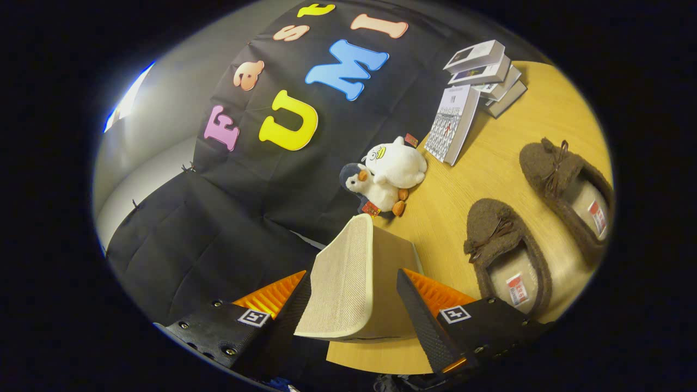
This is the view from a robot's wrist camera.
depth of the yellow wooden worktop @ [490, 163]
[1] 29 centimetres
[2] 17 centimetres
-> 1
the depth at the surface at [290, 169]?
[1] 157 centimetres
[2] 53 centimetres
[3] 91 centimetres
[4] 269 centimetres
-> 3
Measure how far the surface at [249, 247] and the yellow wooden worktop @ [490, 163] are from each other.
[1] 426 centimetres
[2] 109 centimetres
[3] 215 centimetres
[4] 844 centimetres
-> 2
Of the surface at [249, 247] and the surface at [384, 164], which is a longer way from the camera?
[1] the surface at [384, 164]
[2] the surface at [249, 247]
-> 2
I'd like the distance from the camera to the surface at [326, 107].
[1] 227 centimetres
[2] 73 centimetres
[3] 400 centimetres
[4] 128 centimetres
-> 2
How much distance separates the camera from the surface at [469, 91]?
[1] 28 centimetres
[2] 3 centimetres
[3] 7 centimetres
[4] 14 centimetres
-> 1
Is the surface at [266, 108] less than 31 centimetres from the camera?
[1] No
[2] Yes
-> 1
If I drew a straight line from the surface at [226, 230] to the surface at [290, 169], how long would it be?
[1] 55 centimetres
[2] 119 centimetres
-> 1
